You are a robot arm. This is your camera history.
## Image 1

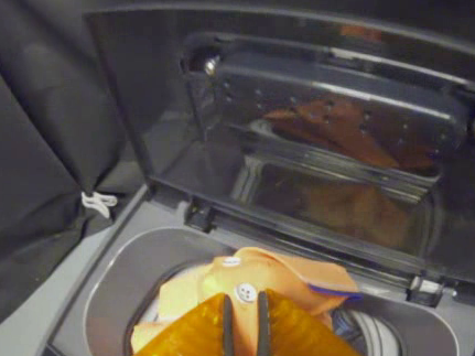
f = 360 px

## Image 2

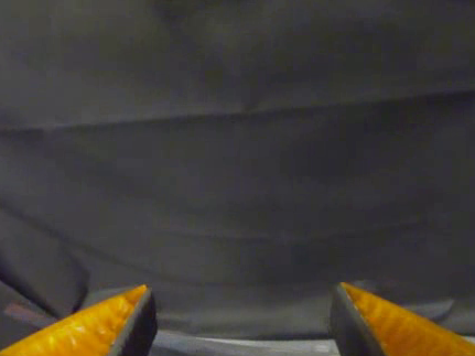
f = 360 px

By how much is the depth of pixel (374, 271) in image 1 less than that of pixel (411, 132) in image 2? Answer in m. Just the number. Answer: 0.094
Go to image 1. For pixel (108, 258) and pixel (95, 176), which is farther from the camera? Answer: pixel (95, 176)
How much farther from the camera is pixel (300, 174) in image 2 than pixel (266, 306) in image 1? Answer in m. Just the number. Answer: 0.330
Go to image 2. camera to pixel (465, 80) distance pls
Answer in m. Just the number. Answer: 0.312
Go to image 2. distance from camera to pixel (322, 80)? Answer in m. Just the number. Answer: 0.345
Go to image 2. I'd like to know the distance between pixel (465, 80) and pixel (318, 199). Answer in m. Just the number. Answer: 0.273
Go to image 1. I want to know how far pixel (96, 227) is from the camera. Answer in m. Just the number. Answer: 1.150
